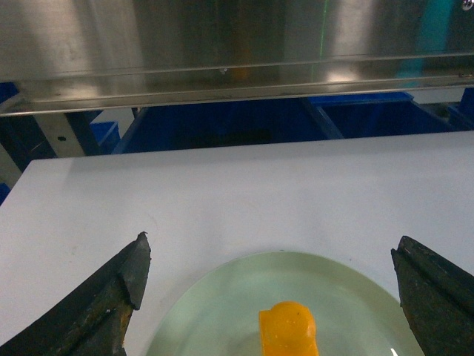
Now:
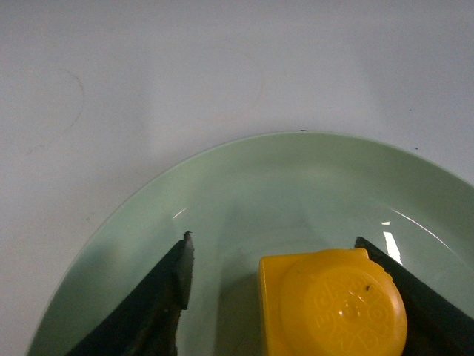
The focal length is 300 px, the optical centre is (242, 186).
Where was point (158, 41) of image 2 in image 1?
[198, 197]
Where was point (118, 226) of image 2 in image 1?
[183, 303]
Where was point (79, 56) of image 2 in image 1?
[152, 205]
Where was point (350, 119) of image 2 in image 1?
[312, 243]
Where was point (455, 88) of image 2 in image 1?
[376, 224]
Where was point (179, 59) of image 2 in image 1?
[211, 207]
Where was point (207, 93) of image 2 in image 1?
[228, 228]
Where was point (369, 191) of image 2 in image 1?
[321, 285]
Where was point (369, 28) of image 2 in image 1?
[324, 188]
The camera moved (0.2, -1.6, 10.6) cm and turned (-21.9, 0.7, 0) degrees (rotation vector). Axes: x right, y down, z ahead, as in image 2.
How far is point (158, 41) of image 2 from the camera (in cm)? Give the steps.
In image 1: (198, 197)
Lens distortion: small
With the camera's turn undone = (198, 197) rotated by (21.9, -0.7, 0) degrees = (191, 78)
Parallax in y = 78 - 41 = 37 px
Pixels from centre = 78 - 186 = -108 px
Depth = (focal length * move down - pixels from centre * move ahead) / parallax = (300 * (-1.6) - (-108) * 10.6) / 37 = (-480 - (-1144.8)) / 37 = 664.8 / 37 = 18.0 cm
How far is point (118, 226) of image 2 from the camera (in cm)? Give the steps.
In image 1: (183, 303)
Lens distortion: small
With the camera's turn undone = (183, 303) rotated by (21.9, -0.7, 0) degrees = (183, 183)
Parallax in x = 183 - 118 = 65 px
Pixels from centre = 183 - 242 = -59 px
Depth = (focal length * move right - pixels from centre * move ahead) / parallax = (300 * 0.2 - (-59) * 10.6) / 65 = (60 - (-625.4)) / 65 = 685.4 / 65 = 10.5 cm
